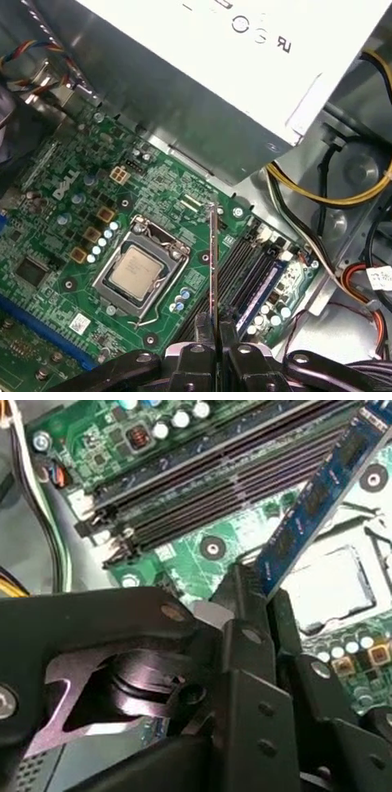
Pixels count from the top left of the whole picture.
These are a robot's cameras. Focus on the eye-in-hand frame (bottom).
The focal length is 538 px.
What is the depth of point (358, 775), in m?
0.090
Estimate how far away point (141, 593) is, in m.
0.117
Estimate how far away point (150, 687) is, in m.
0.116
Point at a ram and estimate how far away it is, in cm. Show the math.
Position in the image: (322, 493)
Edge pixels: (261, 583), (388, 402)
Apparent size = sqrt((388 - 261)^2 + (583 - 402)^2) = 221 px
True size: about 5.9 cm
Distance = focal length * true size / apparent size = 538 * 5.9 / 221 = 14.4 cm
